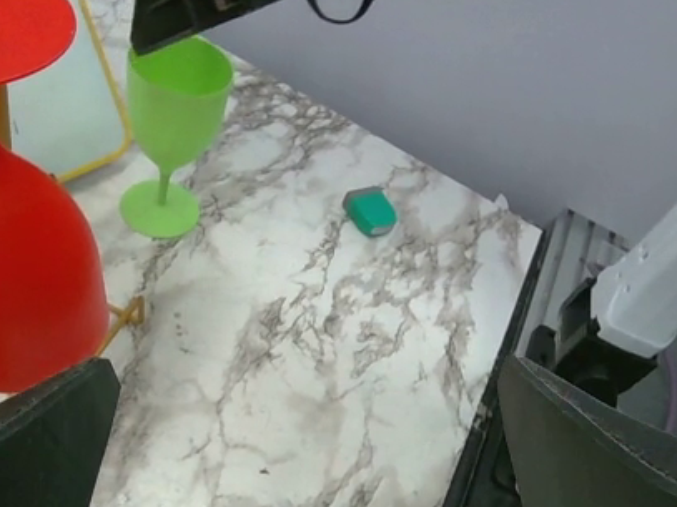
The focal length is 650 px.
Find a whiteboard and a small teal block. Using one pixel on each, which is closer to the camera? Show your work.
Whiteboard: pixel (70, 130), depth ≈ 58.5 cm
Small teal block: pixel (370, 208), depth ≈ 69.8 cm
Comparison: 58.5 < 69.8
Closer to the camera: whiteboard
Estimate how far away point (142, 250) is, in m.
0.60
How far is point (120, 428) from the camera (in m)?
0.49
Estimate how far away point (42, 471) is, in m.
0.11
